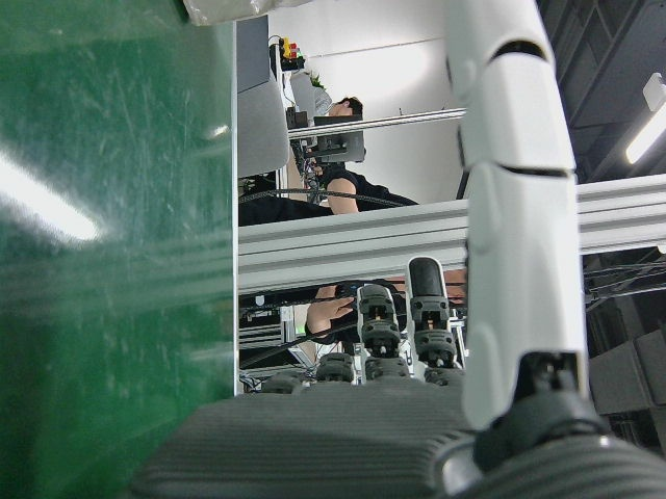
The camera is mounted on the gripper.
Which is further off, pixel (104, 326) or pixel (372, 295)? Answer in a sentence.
My answer is pixel (372, 295).

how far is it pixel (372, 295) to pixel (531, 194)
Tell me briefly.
Straight line: 17.3 centimetres.

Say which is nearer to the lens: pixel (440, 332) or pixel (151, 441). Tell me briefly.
Pixel (151, 441).

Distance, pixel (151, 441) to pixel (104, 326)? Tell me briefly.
About 5.1 centimetres apart.

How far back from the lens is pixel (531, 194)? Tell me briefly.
Roughly 8.1 centimetres from the viewpoint.

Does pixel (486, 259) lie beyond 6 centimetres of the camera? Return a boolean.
true

